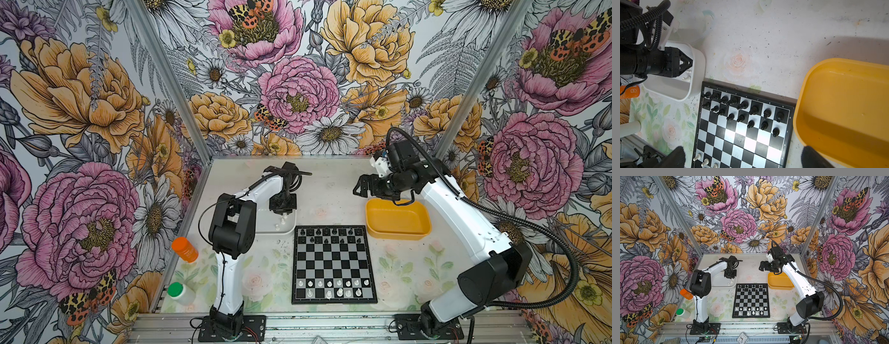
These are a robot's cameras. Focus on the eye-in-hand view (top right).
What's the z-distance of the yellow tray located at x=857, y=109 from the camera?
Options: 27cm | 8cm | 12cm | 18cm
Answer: 27cm
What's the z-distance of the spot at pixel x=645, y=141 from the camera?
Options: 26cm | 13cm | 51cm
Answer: 51cm
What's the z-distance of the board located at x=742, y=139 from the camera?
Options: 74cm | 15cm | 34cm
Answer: 34cm
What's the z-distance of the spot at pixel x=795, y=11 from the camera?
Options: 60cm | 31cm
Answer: 31cm
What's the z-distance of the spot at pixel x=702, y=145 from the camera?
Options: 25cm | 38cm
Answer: 38cm
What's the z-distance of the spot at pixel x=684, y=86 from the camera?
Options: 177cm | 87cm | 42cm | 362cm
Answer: 42cm
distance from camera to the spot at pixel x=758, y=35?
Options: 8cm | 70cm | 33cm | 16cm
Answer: 33cm
